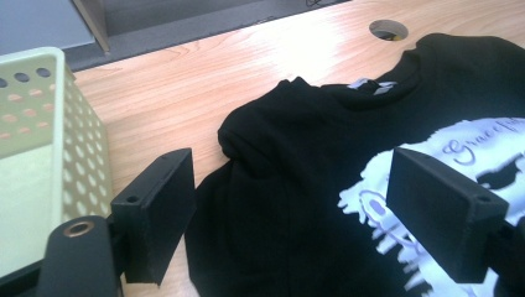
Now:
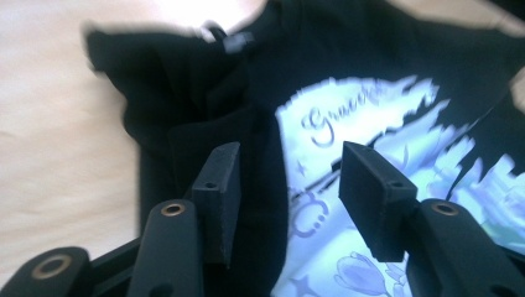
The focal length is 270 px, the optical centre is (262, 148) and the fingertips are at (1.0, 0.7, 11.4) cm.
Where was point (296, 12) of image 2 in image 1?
[432, 64]
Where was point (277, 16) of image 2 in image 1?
[417, 68]
